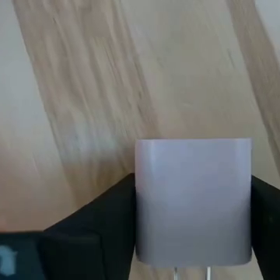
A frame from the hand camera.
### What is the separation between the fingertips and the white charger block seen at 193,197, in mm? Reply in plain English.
The white charger block seen at 193,197 is located 24 mm from the end effector's fingertips.

